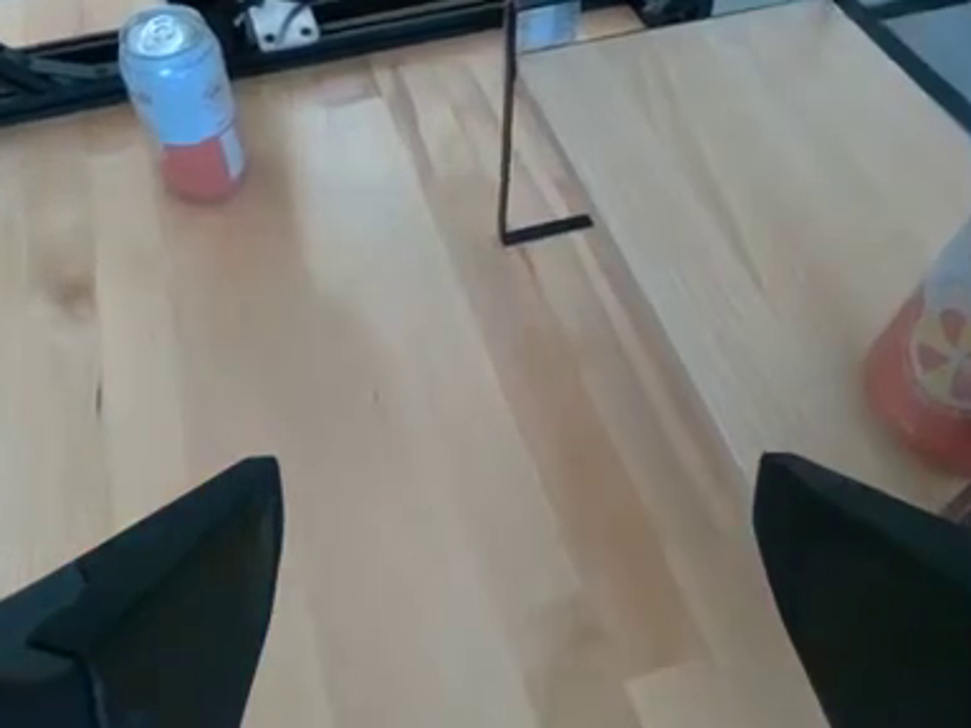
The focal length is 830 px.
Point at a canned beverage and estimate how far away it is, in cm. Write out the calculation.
Location: (175, 77)
Edges: (158, 7), (206, 201)
Span in pixels = sqrt((206 - 158)^2 + (201 - 7)^2) = 200 px
Real span ≈ 13.2 cm
Distance from the camera = focal length * real span / span in pixels = 830 * 13.2 / 200 = 54.8 cm
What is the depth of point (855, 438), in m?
0.311
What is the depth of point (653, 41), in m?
0.456
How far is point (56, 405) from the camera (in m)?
0.501
